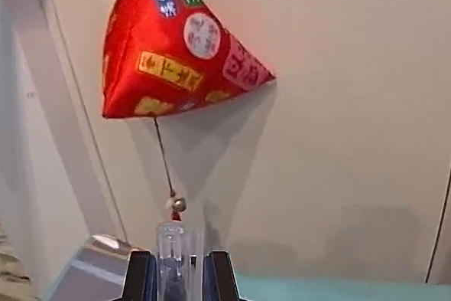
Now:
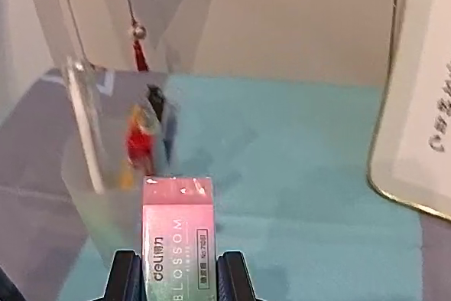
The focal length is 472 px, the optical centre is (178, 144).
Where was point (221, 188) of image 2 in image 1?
out of view
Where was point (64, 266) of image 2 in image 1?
out of view
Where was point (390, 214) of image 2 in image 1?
out of view
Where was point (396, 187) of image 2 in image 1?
out of view
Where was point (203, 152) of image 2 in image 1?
out of view
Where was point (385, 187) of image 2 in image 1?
out of view
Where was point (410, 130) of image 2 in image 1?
out of view
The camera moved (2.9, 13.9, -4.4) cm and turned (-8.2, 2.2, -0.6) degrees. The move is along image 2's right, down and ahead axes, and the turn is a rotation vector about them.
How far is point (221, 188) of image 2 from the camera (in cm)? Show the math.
Match in image 1: out of view, so can't triangulate
Depth by eye ≈ 37.9 cm
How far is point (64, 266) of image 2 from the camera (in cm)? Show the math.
Match in image 1: out of view, so can't triangulate
Depth by eye ≈ 34.1 cm
